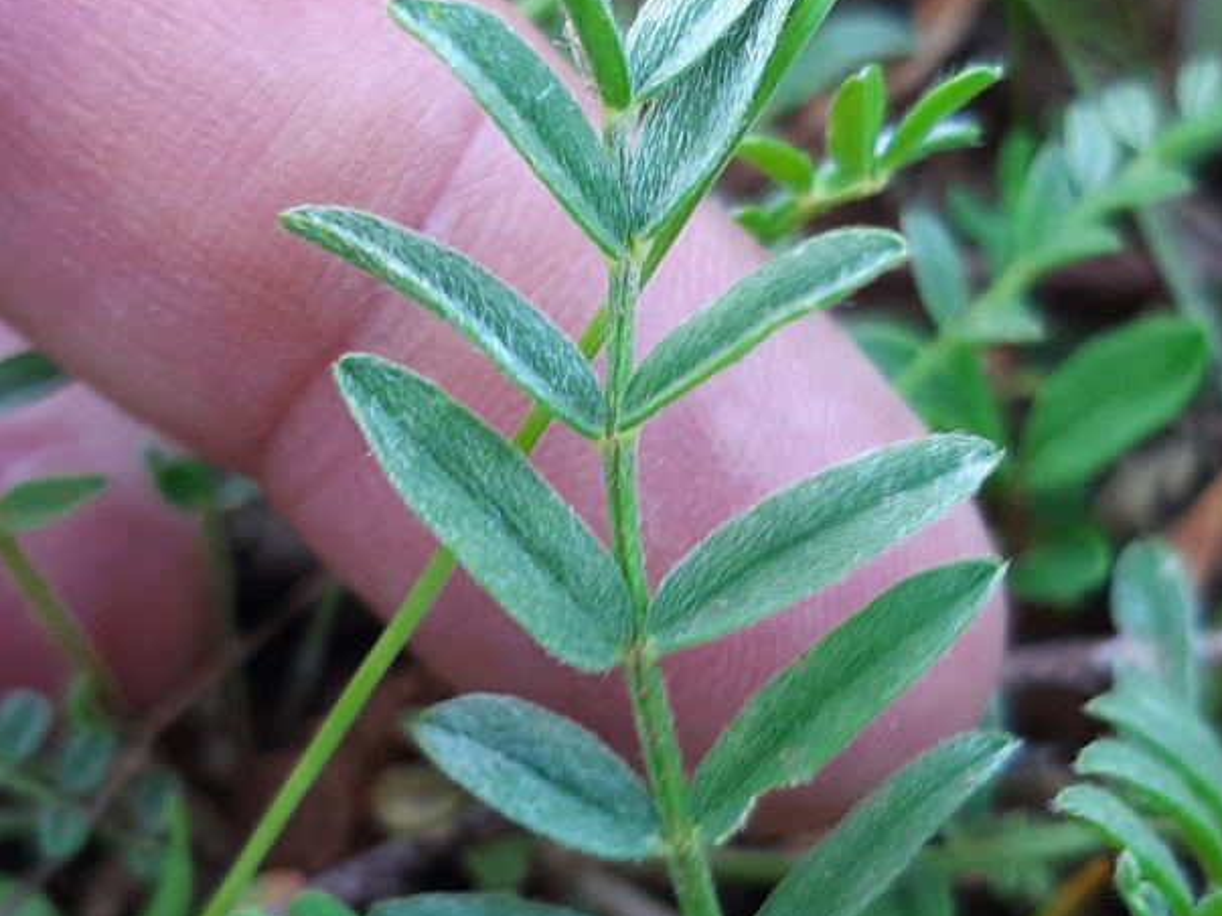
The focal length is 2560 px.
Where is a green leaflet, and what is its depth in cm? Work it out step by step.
Pixel: (813, 536)
Endpoints: (653, 623), (987, 442)
Apparent size = sqrt((987 - 653)**2 + (623 - 442)**2) = 380 px
Actual size ~ 1.4 cm
Depth = focal length * actual size / apparent size = 2560 * 1.4 / 380 = 9.4 cm
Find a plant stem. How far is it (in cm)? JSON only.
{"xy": [673, 775], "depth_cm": 9.4}
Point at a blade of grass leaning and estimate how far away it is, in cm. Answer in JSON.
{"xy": [536, 428], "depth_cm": 9.8}
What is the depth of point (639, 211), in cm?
8.8
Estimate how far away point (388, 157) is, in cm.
12.0
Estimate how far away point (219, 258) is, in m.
0.122
